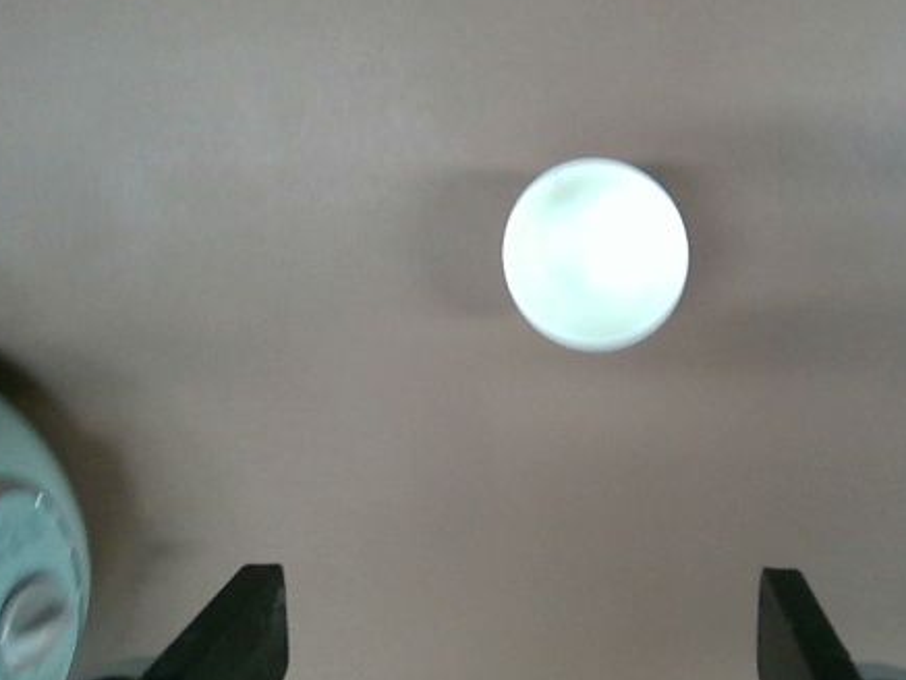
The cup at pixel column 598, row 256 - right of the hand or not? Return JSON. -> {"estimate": true}
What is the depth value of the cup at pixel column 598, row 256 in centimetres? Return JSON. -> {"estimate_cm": 34.6}
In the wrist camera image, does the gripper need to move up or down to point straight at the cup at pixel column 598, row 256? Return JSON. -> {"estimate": "up"}
